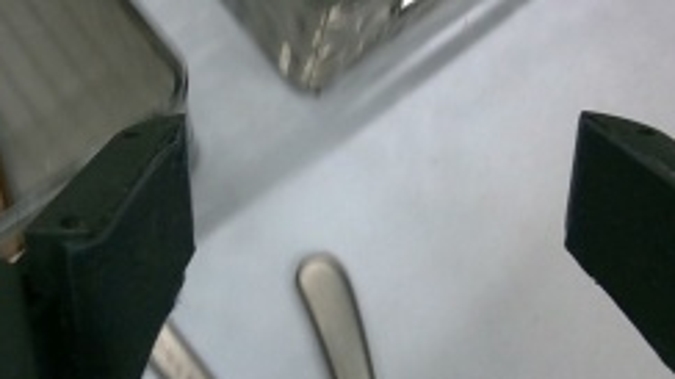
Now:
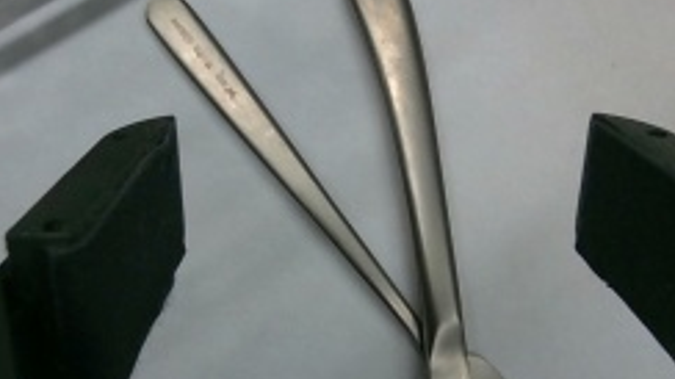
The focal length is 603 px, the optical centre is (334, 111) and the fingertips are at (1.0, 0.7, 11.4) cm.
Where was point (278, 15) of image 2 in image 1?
[238, 308]
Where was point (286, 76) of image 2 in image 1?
[247, 368]
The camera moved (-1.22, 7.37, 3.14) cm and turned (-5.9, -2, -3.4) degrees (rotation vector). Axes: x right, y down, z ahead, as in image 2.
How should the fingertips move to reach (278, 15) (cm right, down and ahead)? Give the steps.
In image 1: (238, 308)
Lens distortion: small
Without the rotation = (238, 308) rotated by (5.9, 2, 3.4) degrees = (252, 235)
Shift in y = 235 - 15 = 220 px
Pixels from centre = 235 - 111 = 124 px
Depth = (focal length · move down - pixels from centre · move ahead) / shift = (603 · 7.37 - 124 · 3.14) / 220 = (4444.11 - 389.36) / 220 = 4054.75 / 220 = 18.4 cm
Right of the camera = (x - centre x) · depth / focal length = (278 - 334) · 18.4 / 603 = -1.7 cm
Down from the camera = (y - centre y) · depth / focal length = (15 - 111) · 18.4 / 603 = -2.9 cm
Offset = (right, down, depth) - fingertips = (-1.7, -2.9, 18.4) - (1.0, 0.7, 11.4) = (-2.7, -3.6, 7.0) cm
Between the fingers? no
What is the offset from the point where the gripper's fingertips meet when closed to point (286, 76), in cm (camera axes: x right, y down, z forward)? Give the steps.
In image 1: (247, 368)
Lens distortion: small
Without the rotation = (247, 368) rotated by (5.9, 2, 3.4) degrees = (259, 292)
Shift in y = 292 - 76 = 216 px
Pixels from centre = 292 - 111 = 181 px
Depth = (focal length · move down - pixels from centre · move ahead) / shift = (603 · 7.37 - 181 · 3.14) / 216 = (4444.11 - 568.34) / 216 = 3875.77 / 216 = 17.9 cm
Right of the camera = (x - centre x) · depth / focal length = (286 - 334) · 17.9 / 603 = -1.4 cm
Down from the camera = (y - centre y) · depth / focal length = (76 - 111) · 17.9 / 603 = -1.0 cm
Offset = (right, down, depth) - fingertips = (-1.4, -1.0, 17.9) - (1.0, 0.7, 11.4) = (-2.4, -1.7, 6.5) cm
Between the fingers? no
